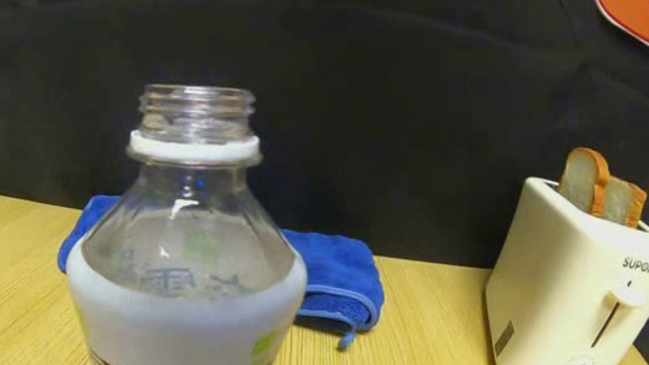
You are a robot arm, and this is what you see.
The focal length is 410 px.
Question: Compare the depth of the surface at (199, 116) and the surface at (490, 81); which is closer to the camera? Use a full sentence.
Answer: Comparing how far the surface at (199, 116) and the surface at (490, 81) are from the camera, the nearer is the surface at (199, 116).

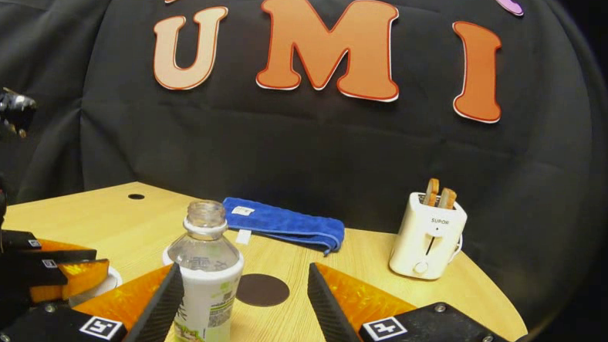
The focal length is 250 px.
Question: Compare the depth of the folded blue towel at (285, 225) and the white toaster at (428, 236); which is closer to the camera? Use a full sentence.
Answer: Comparing how far the folded blue towel at (285, 225) and the white toaster at (428, 236) are from the camera, the nearer is the white toaster.

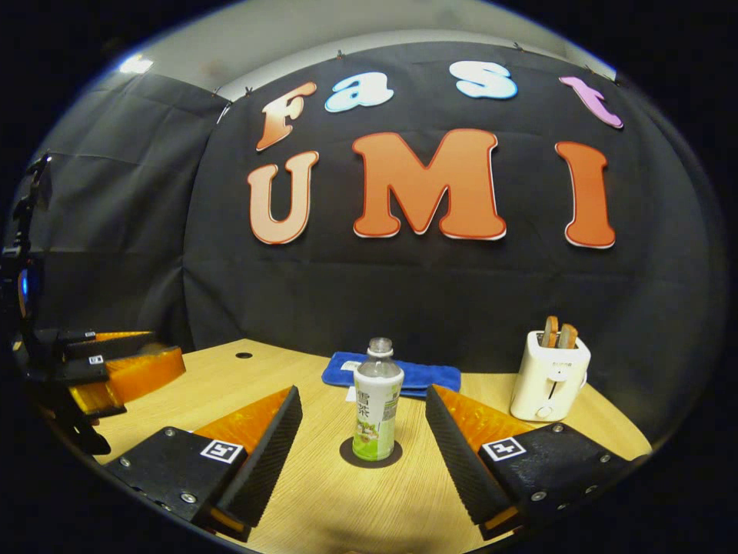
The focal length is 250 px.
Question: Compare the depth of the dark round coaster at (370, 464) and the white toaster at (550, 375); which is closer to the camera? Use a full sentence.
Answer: Comparing how far the dark round coaster at (370, 464) and the white toaster at (550, 375) are from the camera, the nearer is the dark round coaster.

